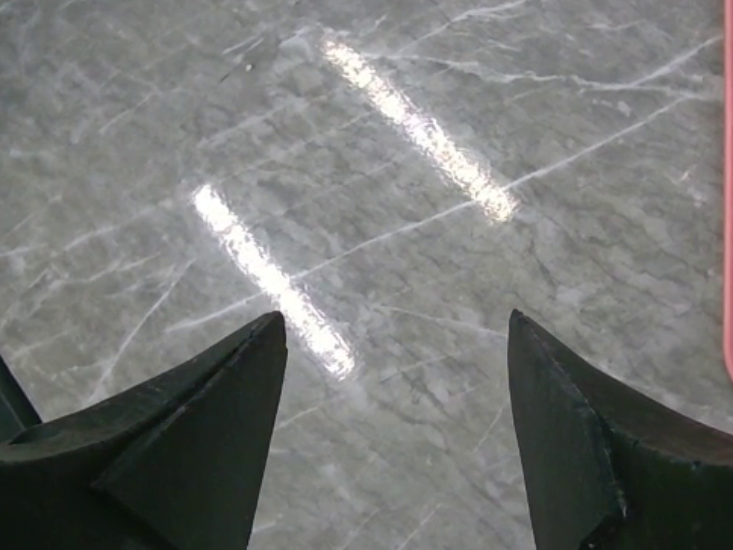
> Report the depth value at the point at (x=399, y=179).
Approx. 0.344 metres.
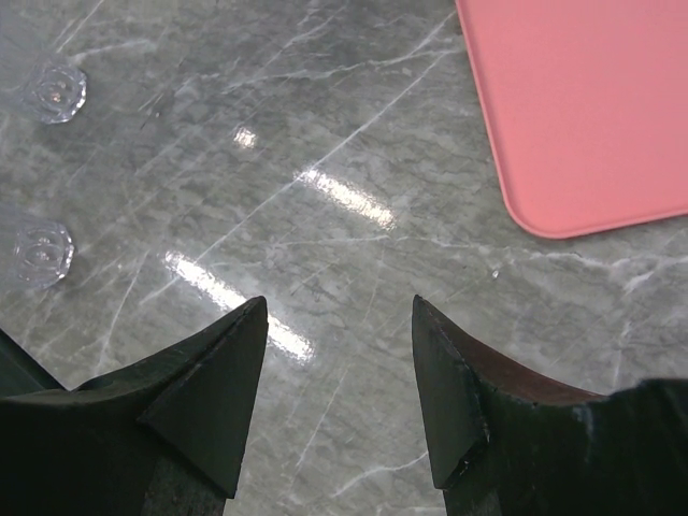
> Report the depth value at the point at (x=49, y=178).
Approx. 0.412 metres.
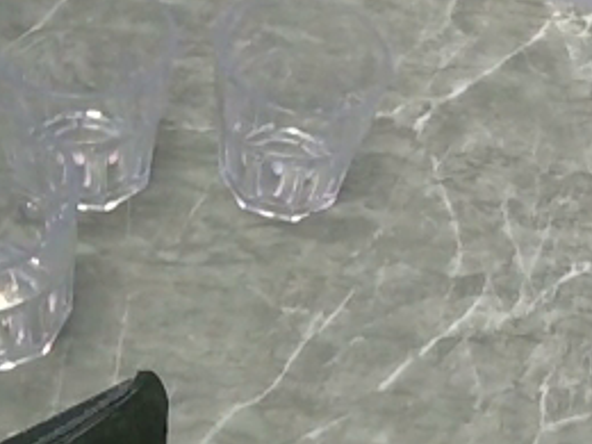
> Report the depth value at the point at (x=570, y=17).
Approx. 0.629 metres.
